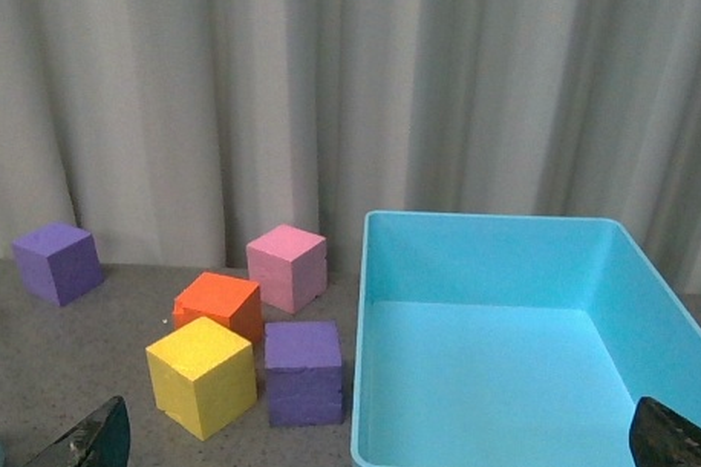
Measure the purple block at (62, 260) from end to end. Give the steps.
True size ≈ 8.4 cm
Opposite edges: (23, 279), (94, 246)
Size in pixels = √((94 − 23)² + (279 − 246)²) = 78 px
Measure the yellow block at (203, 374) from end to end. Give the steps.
True size ≈ 8.5 cm
Opposite edges: (174, 331), (234, 420)
Size in pixels = √((234 − 174)² + (420 − 331)²) = 107 px
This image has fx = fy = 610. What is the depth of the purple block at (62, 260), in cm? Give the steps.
Distance = focal length × true size / size in pixels = 610 × 8.4 / 78 = 65.7 cm
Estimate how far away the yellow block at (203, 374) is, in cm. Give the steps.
Distance = focal length × true size / size in pixels = 610 × 8.5 / 107 = 48.5 cm
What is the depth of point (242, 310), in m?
0.53
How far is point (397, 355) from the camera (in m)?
0.56
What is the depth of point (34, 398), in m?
0.52
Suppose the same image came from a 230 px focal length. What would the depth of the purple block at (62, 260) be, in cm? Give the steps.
Distance = focal length × true size / size in pixels = 230 × 8.4 / 78 = 24.8 cm
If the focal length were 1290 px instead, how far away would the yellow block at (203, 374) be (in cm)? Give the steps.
Distance = focal length × true size / size in pixels = 1290 × 8.5 / 107 = 102.5 cm
